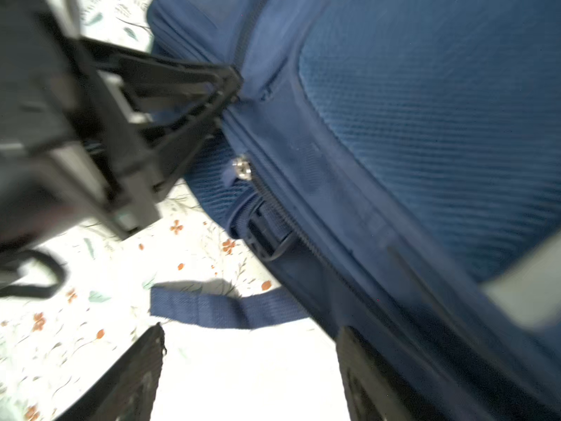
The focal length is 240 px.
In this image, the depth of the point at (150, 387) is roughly 8 cm.
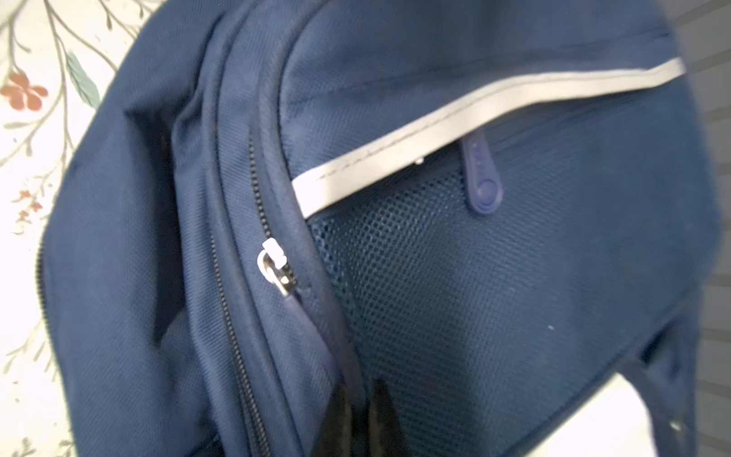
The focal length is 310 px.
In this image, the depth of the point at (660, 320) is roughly 14 cm.
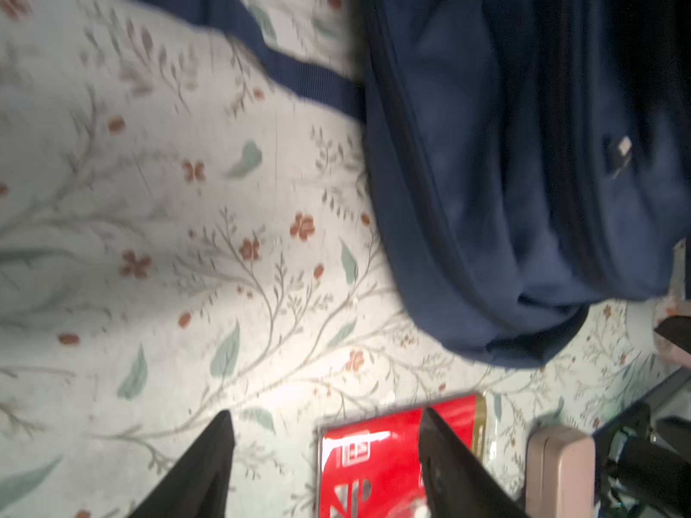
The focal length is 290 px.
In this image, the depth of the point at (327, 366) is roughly 20 cm.
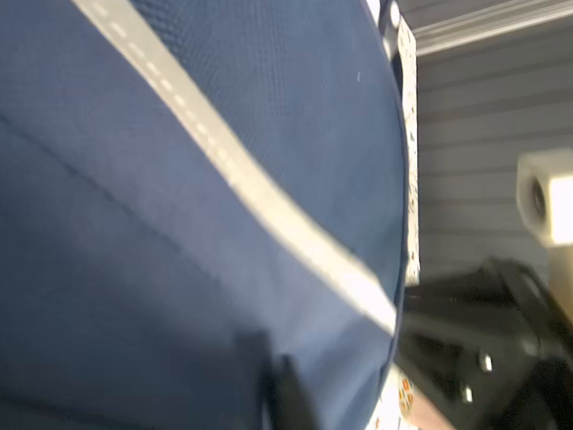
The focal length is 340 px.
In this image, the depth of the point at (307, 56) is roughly 10 cm.
